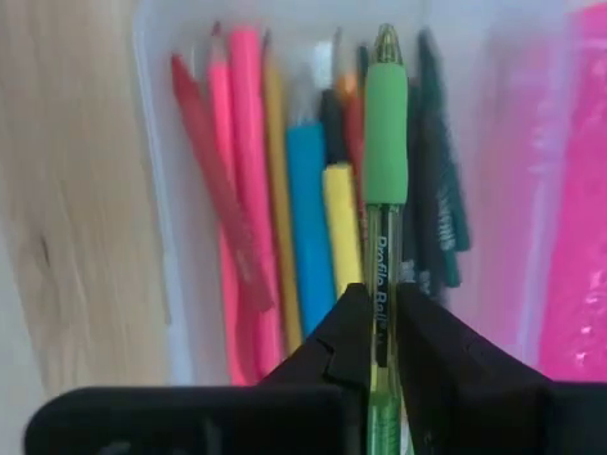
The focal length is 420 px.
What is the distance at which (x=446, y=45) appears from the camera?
0.483ft

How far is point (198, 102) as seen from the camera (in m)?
0.14

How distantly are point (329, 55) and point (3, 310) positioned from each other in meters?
0.14

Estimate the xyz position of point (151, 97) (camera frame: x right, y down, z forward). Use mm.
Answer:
(-50, -43, 142)

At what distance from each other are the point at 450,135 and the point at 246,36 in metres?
0.08

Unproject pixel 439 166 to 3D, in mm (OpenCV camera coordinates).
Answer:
(50, -22, 151)

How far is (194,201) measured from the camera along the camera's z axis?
154 millimetres

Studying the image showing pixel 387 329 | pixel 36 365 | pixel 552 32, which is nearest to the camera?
pixel 387 329

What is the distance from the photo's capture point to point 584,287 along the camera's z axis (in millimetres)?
212

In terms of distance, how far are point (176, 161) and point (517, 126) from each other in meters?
0.13

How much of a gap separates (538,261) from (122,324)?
16.0cm

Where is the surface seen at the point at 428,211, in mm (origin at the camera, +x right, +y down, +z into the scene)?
(47, -6, 154)

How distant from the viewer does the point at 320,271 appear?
0.15 meters

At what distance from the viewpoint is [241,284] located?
0.15 meters

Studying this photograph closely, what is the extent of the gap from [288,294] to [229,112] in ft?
0.22

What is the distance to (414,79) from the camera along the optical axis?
0.481 ft

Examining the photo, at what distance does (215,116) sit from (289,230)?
0.05 m

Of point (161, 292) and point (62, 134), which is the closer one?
point (62, 134)

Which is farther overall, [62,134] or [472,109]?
[472,109]

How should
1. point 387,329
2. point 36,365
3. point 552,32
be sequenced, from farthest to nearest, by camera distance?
point 36,365, point 552,32, point 387,329

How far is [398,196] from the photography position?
96 millimetres

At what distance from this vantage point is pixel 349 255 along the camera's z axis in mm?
152

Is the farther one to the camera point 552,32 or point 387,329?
point 552,32
